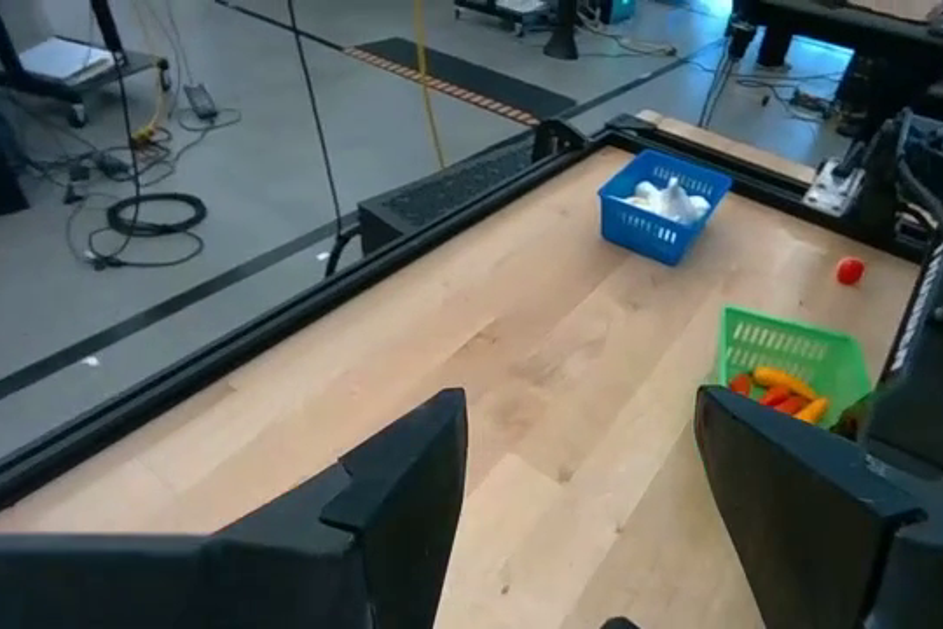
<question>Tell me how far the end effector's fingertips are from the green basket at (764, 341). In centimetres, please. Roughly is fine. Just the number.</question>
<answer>42</answer>
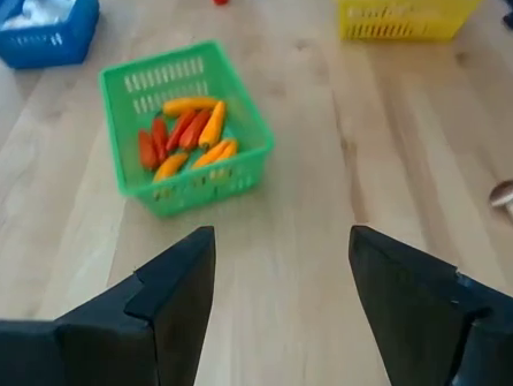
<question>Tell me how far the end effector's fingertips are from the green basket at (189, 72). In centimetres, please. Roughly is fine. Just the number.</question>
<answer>29</answer>
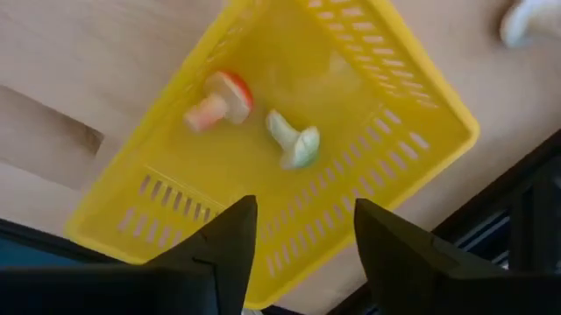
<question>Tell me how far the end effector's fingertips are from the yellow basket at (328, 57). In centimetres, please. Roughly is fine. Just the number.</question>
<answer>8</answer>
